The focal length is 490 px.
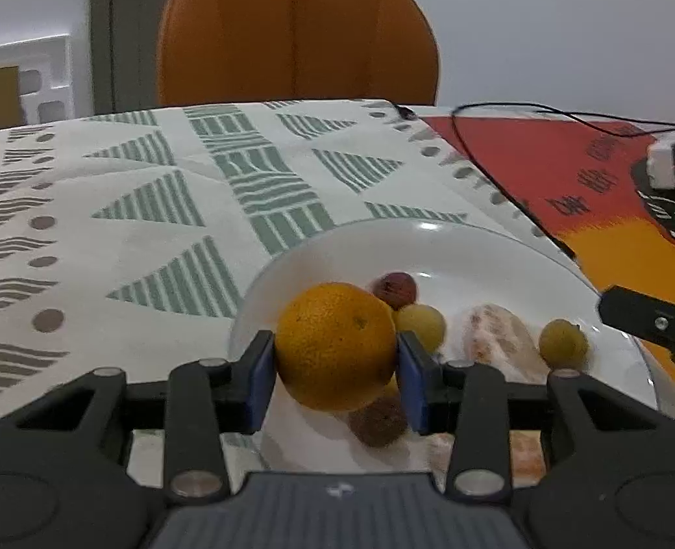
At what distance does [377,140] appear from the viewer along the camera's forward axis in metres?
0.428

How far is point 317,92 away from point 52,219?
0.551 m

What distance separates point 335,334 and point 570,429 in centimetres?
6.9

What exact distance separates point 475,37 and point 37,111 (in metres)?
1.346

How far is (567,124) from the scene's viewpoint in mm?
593

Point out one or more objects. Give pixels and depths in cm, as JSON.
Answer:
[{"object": "patterned tablecloth", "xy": [52, 249], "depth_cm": 25.9}, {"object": "white plate", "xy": [506, 262], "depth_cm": 27.1}, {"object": "orange chair", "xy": [295, 28], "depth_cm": 68.2}]

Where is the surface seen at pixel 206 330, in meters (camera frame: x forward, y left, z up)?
(0.239, 0.066, -0.029)

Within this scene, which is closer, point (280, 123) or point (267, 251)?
point (267, 251)

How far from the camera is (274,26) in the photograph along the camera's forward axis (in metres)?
0.653

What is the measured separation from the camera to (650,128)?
660mm

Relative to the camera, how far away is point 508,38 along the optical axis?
0.931m

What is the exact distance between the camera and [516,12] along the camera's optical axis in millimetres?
883

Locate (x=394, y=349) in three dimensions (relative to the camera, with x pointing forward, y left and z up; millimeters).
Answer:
(136, -16, -21)

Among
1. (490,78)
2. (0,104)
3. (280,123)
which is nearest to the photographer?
(280,123)

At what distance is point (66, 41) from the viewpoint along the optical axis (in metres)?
1.215

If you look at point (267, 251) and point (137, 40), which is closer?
point (267, 251)

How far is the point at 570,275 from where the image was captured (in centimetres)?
25.7

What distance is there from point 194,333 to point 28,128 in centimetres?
30.7
